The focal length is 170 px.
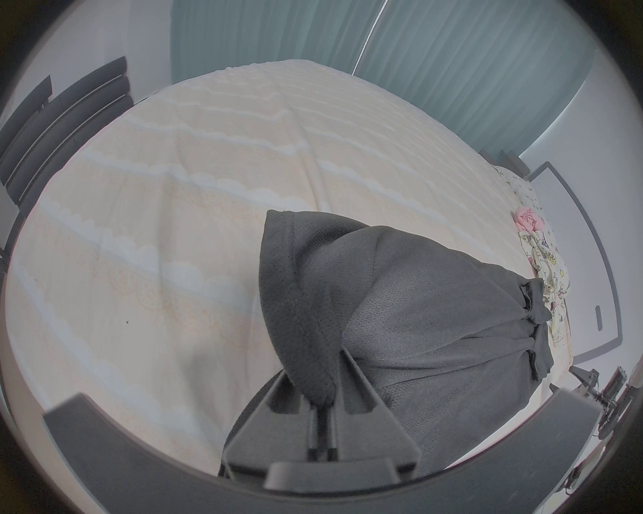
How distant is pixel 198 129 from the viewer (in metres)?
0.147

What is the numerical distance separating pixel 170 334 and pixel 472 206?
446mm

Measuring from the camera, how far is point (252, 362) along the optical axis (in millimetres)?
79

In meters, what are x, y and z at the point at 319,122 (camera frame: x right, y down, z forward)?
(-0.001, -0.196, 0.214)

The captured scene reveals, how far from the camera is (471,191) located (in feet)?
1.008

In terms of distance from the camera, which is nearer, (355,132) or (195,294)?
(195,294)

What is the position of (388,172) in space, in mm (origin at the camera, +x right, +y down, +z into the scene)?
(87, -108, 200)

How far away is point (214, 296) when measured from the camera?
8.8 centimetres

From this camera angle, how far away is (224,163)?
5.22 inches

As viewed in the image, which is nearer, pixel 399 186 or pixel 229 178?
pixel 229 178

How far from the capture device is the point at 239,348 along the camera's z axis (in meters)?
0.080

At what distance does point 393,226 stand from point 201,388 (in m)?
0.186

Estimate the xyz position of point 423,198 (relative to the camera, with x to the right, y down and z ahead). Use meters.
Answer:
(0.135, -0.077, 0.200)

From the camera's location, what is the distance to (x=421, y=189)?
8.24 inches

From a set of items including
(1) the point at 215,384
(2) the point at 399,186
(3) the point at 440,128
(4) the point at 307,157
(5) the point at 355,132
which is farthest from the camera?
(3) the point at 440,128

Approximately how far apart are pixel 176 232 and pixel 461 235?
12.18 inches

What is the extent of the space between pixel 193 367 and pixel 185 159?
16.8cm

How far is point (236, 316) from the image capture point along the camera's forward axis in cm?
8.7

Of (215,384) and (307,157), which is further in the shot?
(307,157)

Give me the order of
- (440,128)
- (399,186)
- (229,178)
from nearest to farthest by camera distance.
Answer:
(229,178), (399,186), (440,128)

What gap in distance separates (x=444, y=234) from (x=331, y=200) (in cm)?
14.7

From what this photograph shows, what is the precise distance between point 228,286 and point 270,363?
0.049 metres

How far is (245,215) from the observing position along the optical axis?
116mm
